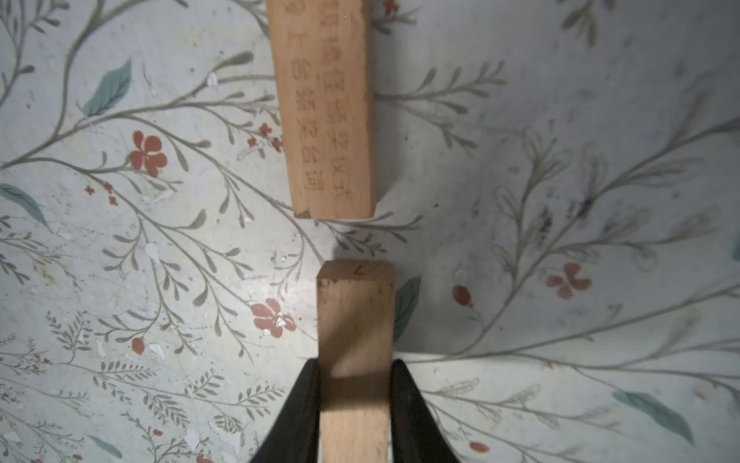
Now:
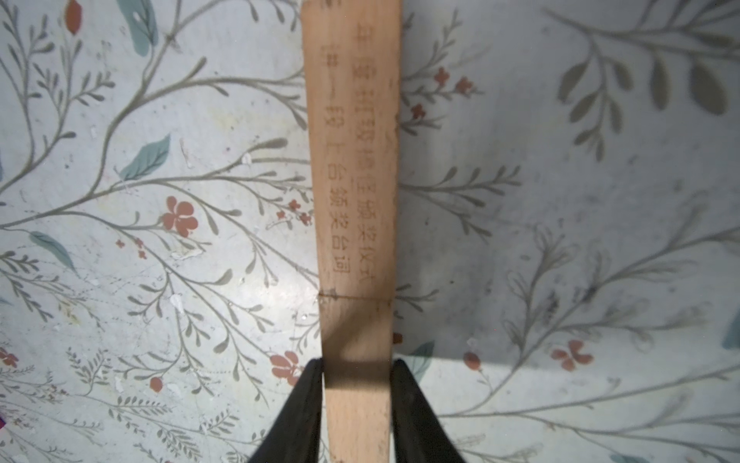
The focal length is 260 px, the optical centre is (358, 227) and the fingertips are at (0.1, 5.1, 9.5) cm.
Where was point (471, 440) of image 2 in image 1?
[465, 385]
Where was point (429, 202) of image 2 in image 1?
[408, 113]
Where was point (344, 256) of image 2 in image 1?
[315, 170]
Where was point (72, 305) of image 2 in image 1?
[47, 264]
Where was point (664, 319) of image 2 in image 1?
[667, 230]
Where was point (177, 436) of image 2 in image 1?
[164, 402]
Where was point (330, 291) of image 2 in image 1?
[303, 214]
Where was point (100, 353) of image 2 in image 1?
[80, 315]
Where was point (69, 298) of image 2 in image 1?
[43, 256]
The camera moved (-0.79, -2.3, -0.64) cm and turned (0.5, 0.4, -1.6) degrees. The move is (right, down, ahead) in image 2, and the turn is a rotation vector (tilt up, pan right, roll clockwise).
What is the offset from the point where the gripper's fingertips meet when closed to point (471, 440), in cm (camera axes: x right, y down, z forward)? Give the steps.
Match in image 1: (465, 385)
Lens distortion: small, but non-square pixels can throw off triangulation
Depth by eye ≈ 11.0 cm
Right of the camera ≈ 4.8 cm
Down from the camera ≈ 8.4 cm
From the fingertips = (right, down, depth) - fingertips = (4.8, 8.4, 11.0) - (0.1, 5.1, 9.5) = (4.7, 3.3, 1.5) cm
Between the fingers? no
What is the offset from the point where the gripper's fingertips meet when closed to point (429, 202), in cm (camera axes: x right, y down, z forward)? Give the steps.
Match in image 1: (408, 113)
Lens distortion: small
Corrected for the turn = (408, 113) rotated by (-0.5, -0.4, 1.6) degrees = (409, 117)
Parallax in y = 117 - 202 = -85 px
Pixels from centre = 117 - 227 = -110 px
Depth = (focal length × move down - pixels from centre × move ahead) / parallax = (260 × (-2.3) - (-110) × (-0.64)) / (-85) = (-598 - 70.4) / (-85) = -668.4 / (-85) = 7.9 cm
Right of the camera = (x - centre x) × depth / focal length = (429 - 358) × 7.9 / 260 = 2.2 cm
Down from the camera = (y - centre y) × depth / focal length = (202 - 227) × 7.9 / 260 = -0.8 cm
From the fingertips = (right, down, depth) - fingertips = (2.2, -0.8, 7.9) - (0.1, 5.1, 9.5) = (2.1, -5.9, -1.6) cm
Between the fingers? no
